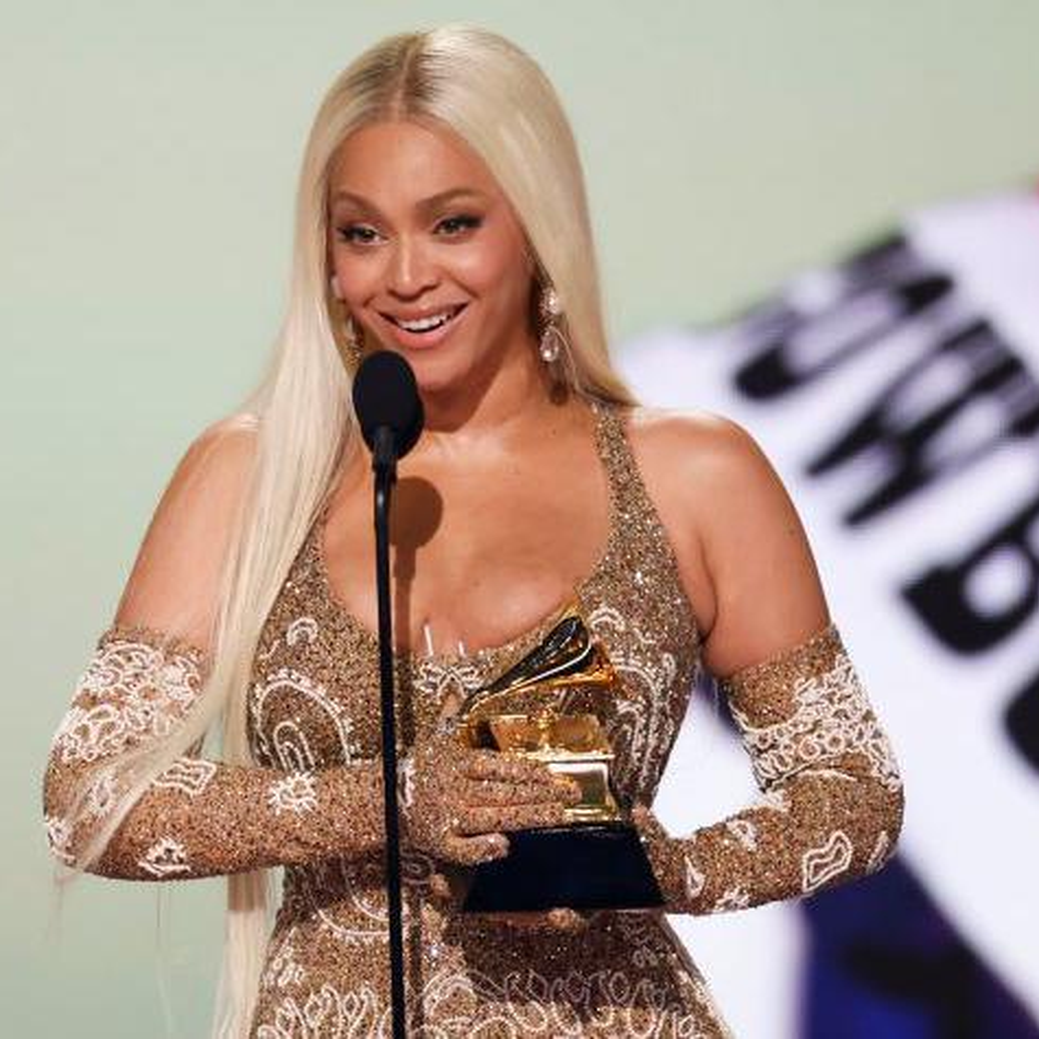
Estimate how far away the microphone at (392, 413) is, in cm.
1286.9
